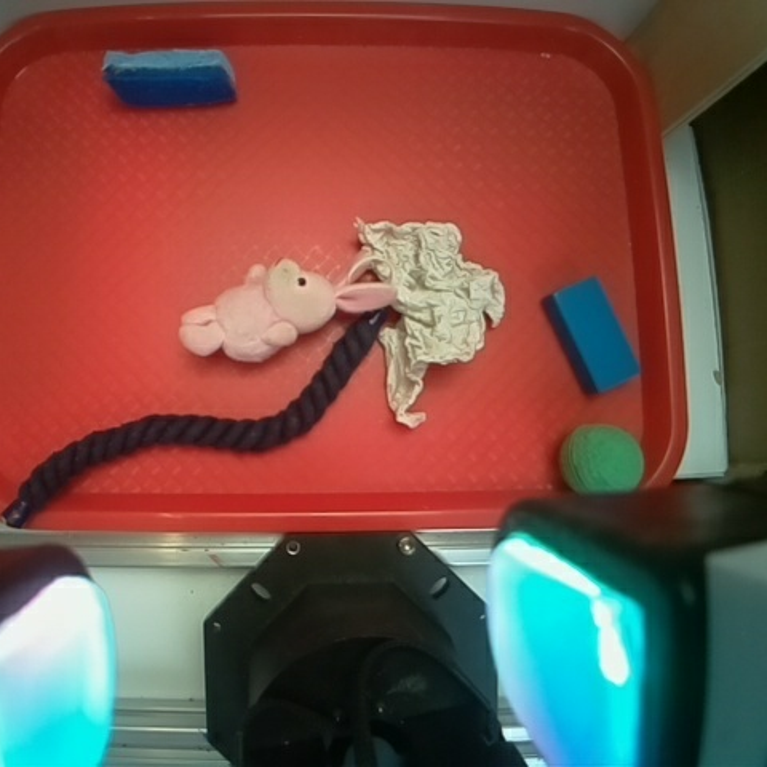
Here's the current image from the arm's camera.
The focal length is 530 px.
Give me the range from the camera to the blue sponge.
11.0 inches.

Give me the range from the camera to the crumpled paper.
10.5 inches.

How far is the blue sponge seen at (x=168, y=79) to the crumpled paper seen at (x=432, y=302)?
7.4 inches.

Figure out the length of the blue sponge.
2.7 inches.

Let's figure out how wide the blue sponge is.
1.2 inches.

